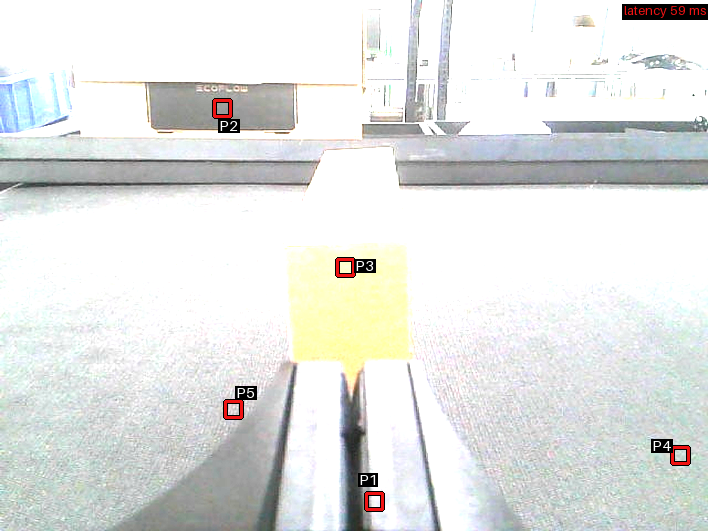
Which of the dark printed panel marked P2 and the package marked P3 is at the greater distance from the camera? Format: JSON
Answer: {"answer": "dark printed panel"}
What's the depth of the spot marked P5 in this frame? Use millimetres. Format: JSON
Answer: {"answer_mm": 360}
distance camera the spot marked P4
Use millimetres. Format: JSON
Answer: {"answer_mm": 316}
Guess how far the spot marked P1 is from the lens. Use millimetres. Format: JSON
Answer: {"answer_mm": 75}
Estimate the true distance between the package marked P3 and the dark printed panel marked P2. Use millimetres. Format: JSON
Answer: {"answer_mm": 761}
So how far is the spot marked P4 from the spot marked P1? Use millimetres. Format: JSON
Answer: {"answer_mm": 318}
